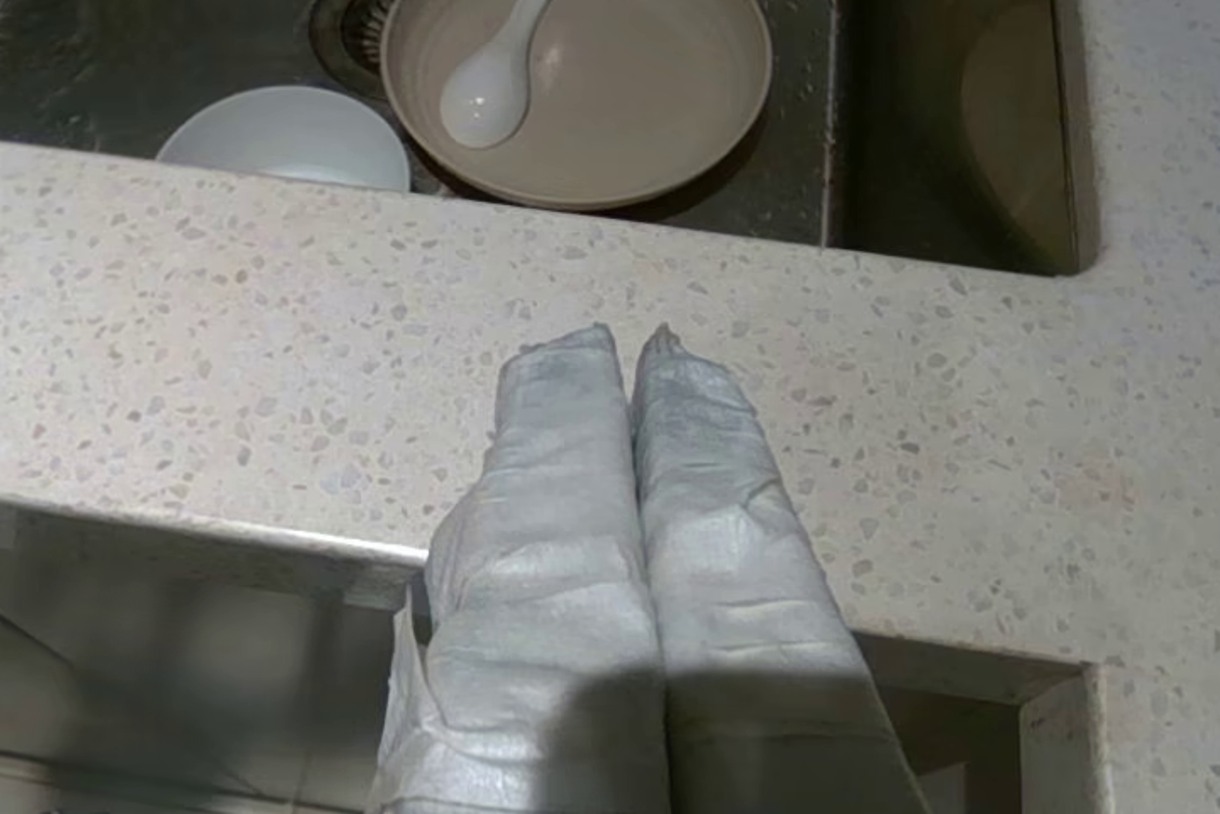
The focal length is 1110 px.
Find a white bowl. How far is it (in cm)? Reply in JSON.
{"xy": [287, 133], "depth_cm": 55.1}
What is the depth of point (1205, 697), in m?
0.241
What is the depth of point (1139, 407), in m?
0.273
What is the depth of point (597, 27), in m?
0.611
